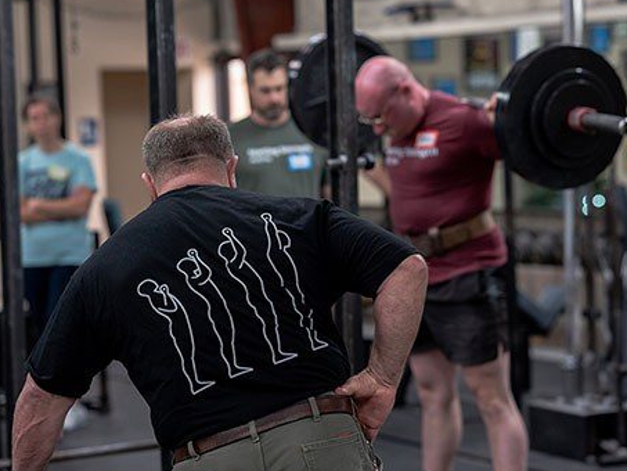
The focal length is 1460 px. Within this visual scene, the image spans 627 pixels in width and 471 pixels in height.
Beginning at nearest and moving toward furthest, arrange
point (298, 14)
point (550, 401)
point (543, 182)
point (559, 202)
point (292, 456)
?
1. point (292, 456)
2. point (543, 182)
3. point (550, 401)
4. point (559, 202)
5. point (298, 14)

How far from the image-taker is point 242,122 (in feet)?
17.2

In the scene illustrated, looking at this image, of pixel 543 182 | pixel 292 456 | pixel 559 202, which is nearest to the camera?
pixel 292 456

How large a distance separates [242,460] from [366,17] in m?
7.82

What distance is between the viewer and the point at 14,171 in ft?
14.7

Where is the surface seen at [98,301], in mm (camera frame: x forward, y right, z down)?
(2575, -378, 116)

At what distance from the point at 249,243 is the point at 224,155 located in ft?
0.72

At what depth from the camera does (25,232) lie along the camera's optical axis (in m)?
6.45

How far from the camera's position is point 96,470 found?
5868 mm

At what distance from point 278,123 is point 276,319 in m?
2.75

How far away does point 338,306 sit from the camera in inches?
158

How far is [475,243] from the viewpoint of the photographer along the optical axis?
181 inches

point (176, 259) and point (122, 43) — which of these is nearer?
point (176, 259)

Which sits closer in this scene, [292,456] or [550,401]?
[292,456]

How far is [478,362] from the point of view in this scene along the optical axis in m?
4.44

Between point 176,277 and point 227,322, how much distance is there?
0.12 meters

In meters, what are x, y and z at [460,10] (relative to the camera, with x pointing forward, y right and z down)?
(9.17, 0.93, -1.42)

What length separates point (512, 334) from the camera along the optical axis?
635cm

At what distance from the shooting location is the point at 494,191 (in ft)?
29.4

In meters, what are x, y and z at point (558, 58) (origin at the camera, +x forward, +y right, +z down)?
(4.13, 0.70, -0.50)

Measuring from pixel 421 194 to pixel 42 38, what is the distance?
749 cm

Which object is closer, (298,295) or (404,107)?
(298,295)

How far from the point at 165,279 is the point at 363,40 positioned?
230cm
